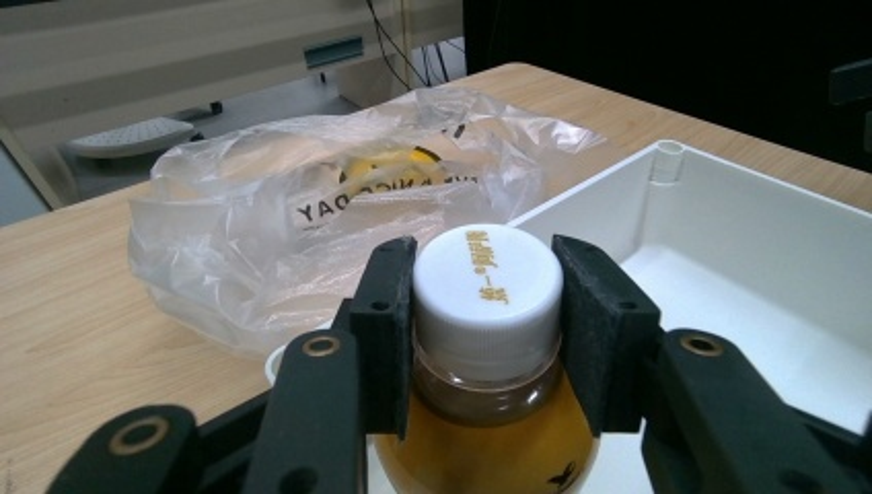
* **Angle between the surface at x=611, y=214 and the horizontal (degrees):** 81
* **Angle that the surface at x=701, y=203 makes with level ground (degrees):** 84
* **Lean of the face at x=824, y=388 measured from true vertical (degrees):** 88
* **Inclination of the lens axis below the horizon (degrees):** 40
